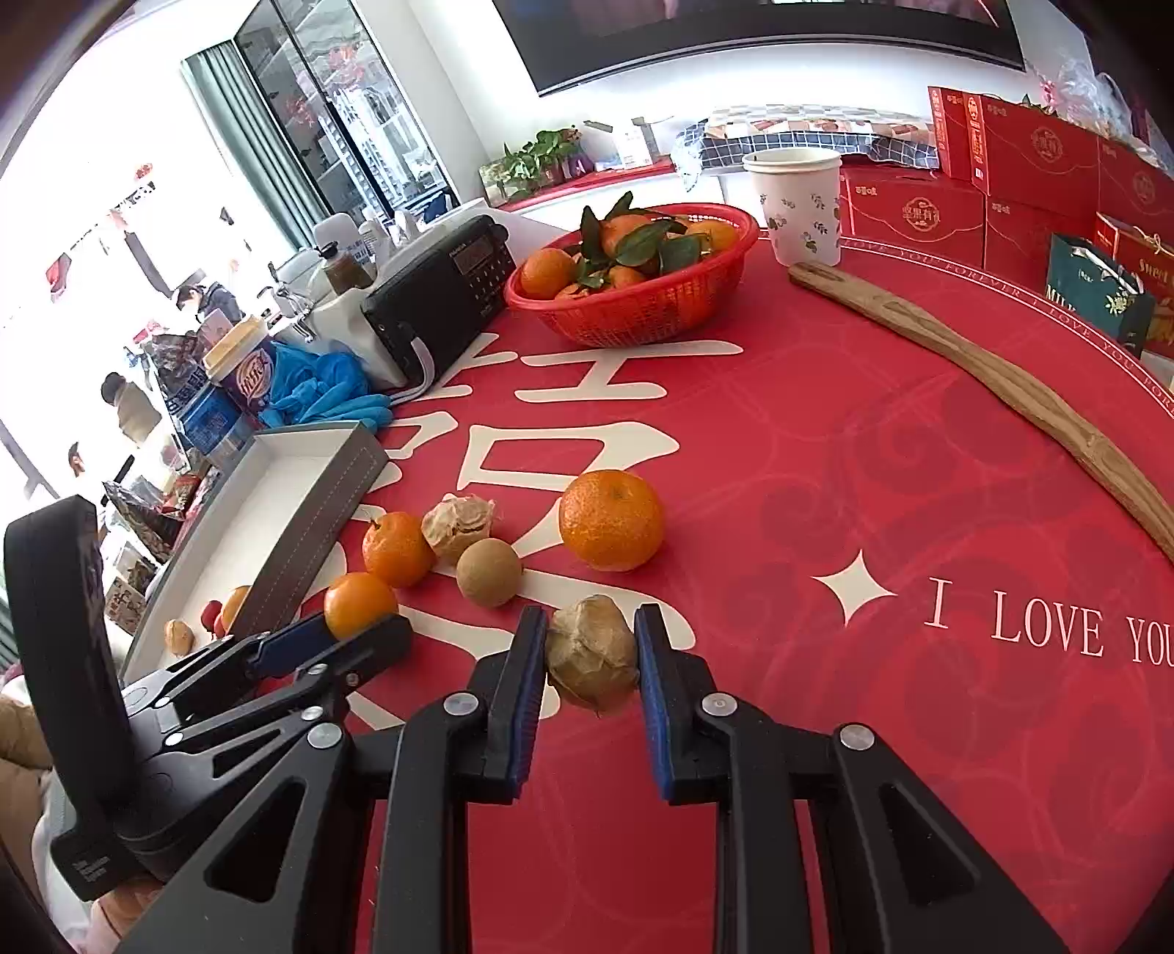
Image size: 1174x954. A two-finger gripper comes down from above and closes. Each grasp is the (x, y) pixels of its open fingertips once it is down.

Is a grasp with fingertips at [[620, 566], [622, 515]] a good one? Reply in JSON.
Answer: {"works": false, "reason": "too_narrow"}

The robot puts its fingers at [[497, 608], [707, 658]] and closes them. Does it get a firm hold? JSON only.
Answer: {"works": false, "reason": "misses"}

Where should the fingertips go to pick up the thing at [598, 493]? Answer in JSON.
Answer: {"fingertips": [[588, 594], [655, 488]]}

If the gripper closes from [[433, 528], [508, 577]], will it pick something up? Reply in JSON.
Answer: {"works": false, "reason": "finger_hits_object"}

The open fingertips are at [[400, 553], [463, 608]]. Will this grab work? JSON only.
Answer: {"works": false, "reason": "finger_hits_object"}

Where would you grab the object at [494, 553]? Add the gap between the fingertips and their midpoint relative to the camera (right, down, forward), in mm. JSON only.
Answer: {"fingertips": [[450, 621], [547, 540]], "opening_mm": 52, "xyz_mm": [-38, 32, 179]}

